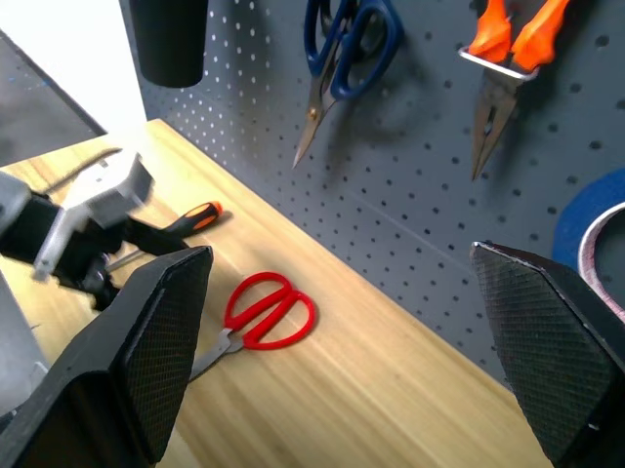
At what distance from the camera does the spot at (531, 294) appear? Answer: 7.6cm
Estimate, in the real 3D scene, the distance from the spot at (516, 158) to the spot at (377, 229). Answer: 15.6cm
In this picture, how far from the camera is the spot at (87, 331)? Answer: 6.4cm
Check which of the spot at (222, 454) and the spot at (516, 158) is farther from the camera. Answer: the spot at (222, 454)
